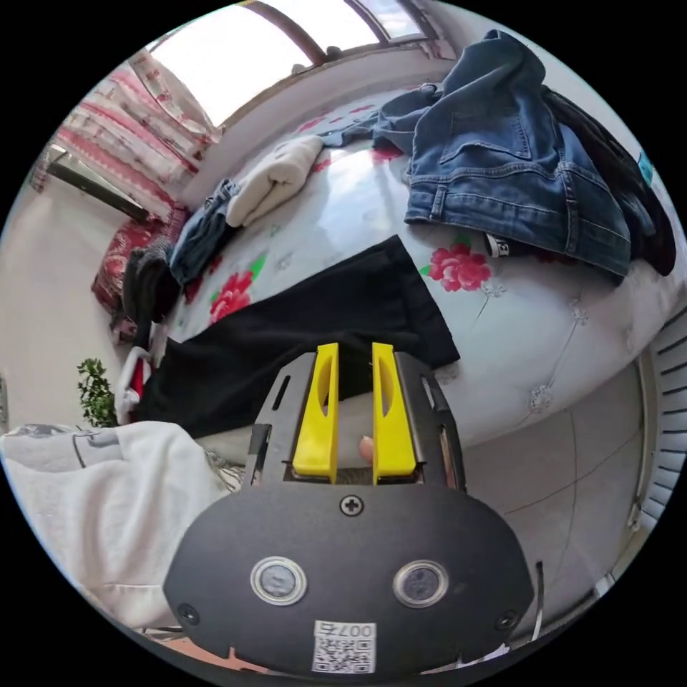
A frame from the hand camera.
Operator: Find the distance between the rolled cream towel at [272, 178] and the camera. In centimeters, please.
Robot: 38.9 cm.
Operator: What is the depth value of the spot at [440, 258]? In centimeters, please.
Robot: 23.7 cm.
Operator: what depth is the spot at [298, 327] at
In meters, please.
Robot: 0.306 m.
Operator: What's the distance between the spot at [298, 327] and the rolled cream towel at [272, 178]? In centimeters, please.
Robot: 43.3 cm.
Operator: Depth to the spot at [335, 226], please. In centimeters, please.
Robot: 33.8 cm.
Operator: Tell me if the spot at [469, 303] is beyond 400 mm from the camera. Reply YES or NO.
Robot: NO.
